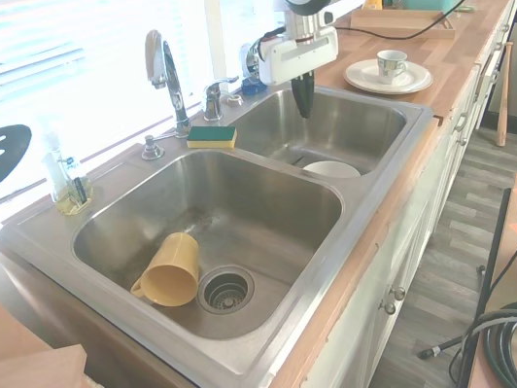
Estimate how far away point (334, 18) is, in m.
0.766
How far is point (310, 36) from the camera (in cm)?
73.2
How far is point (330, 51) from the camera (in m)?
0.803
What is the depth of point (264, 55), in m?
0.699
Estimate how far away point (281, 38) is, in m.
0.716
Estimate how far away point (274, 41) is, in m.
0.702
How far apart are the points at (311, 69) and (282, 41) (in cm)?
10.7
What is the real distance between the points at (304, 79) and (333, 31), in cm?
11.5
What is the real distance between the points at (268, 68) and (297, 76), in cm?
8.2
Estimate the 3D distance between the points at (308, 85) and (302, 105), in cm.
4.4
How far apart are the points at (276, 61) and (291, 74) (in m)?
0.046
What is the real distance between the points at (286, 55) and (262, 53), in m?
0.049
